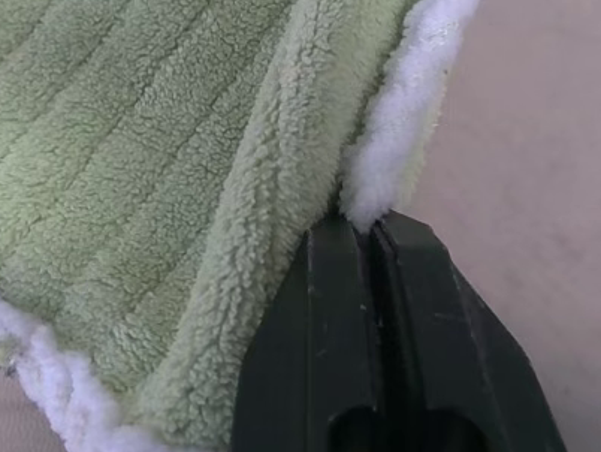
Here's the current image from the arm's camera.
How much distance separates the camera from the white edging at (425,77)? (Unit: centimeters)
Approx. 11.7cm.
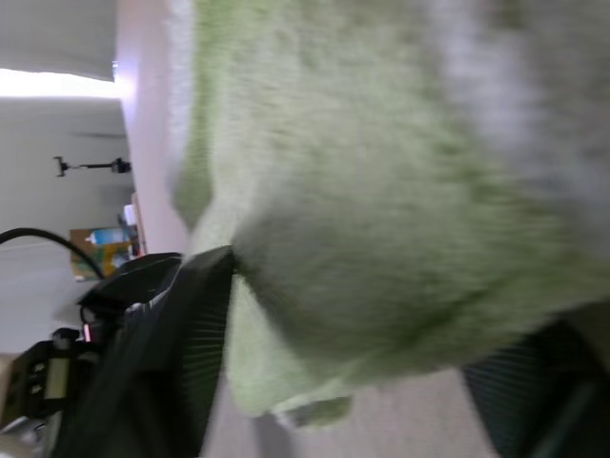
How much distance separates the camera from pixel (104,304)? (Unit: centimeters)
Approx. 20.9cm.
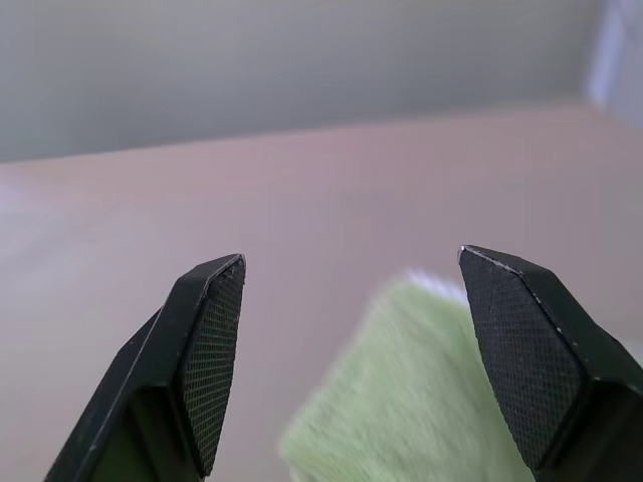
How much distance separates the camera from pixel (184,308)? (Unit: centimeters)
Approx. 7.0cm.
